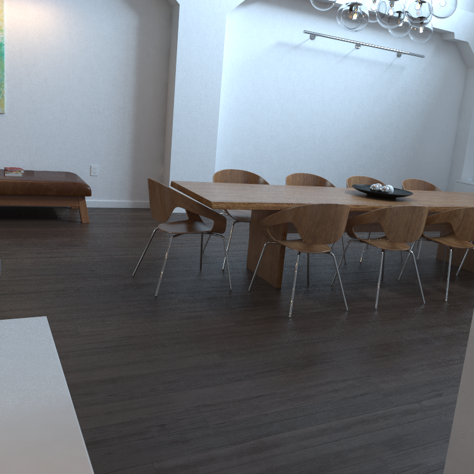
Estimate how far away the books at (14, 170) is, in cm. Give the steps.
Endpoints: (4, 169), (23, 169)
Physical size ~ 21.6 cm
Size in pixels = 23 - 4 = 19 px
Focal length ~ 550 px
Distance = focal length * physical size / size in pixels = 550 * 21.6 / 19 = 625.3 cm
